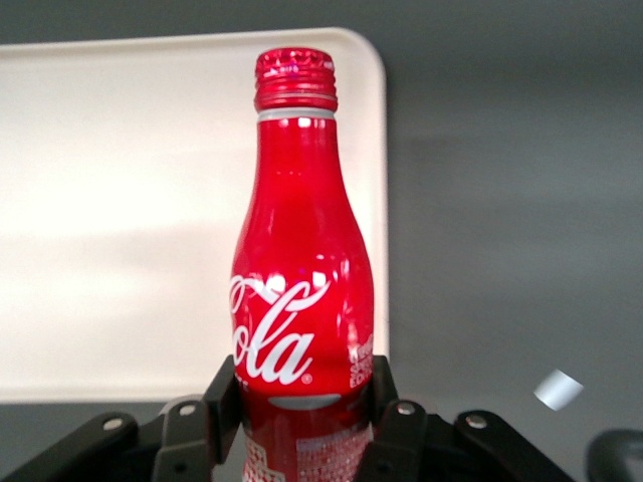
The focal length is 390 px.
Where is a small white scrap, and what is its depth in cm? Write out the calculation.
Location: (557, 390)
Opposite edges: (544, 404), (570, 377)
Apparent size = √((570 - 544)² + (404 - 377)²) = 37 px
Actual size ≈ 3.0 cm
Distance = focal length · actual size / apparent size = 390 · 3.0 / 37 = 31.6 cm
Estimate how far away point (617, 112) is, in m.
0.278
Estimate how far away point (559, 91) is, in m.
0.276
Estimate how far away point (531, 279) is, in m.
0.298
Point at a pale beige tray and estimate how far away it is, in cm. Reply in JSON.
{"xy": [121, 201], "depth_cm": 29.5}
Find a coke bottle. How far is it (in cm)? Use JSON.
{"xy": [300, 271], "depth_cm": 11.6}
